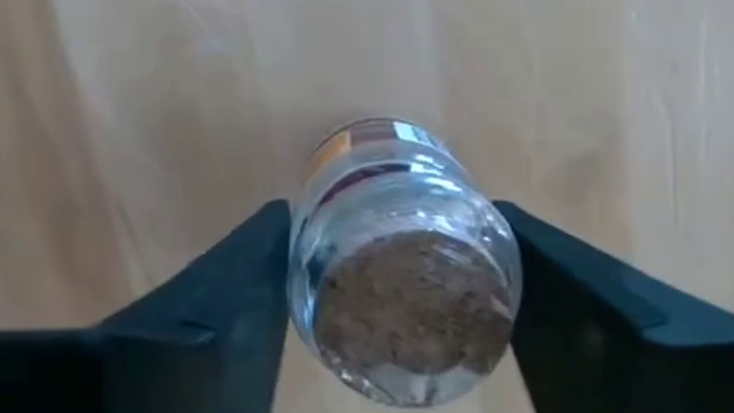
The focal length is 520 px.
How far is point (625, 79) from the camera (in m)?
0.130
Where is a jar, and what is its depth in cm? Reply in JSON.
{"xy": [403, 267], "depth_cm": 7.7}
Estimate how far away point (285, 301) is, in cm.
9.3
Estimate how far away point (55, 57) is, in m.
0.122
